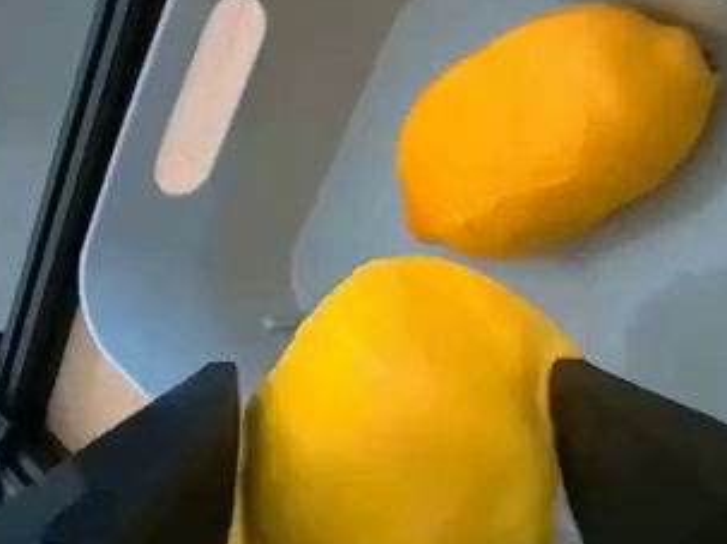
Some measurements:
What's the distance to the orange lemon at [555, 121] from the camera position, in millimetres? 173 mm
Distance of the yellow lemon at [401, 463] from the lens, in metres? 0.092 m
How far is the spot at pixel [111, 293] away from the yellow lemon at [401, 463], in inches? 5.5 in
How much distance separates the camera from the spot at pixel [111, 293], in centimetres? 21.0 cm
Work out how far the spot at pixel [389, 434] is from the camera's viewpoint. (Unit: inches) 3.6 in
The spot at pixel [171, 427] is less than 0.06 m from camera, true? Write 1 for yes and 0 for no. 0
